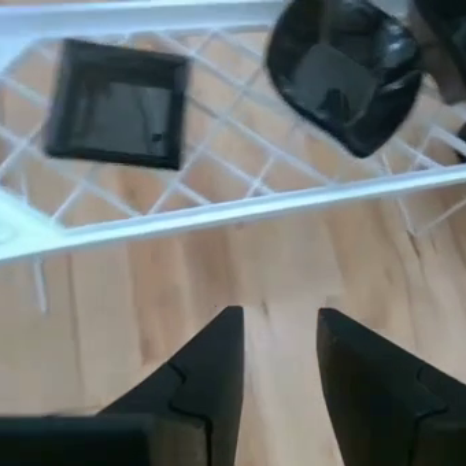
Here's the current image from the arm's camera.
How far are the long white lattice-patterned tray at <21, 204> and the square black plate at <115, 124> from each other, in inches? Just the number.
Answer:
2
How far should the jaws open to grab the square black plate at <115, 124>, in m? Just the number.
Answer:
0.06
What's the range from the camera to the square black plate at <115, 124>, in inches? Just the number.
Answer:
8
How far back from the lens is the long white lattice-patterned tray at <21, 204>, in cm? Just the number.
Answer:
20
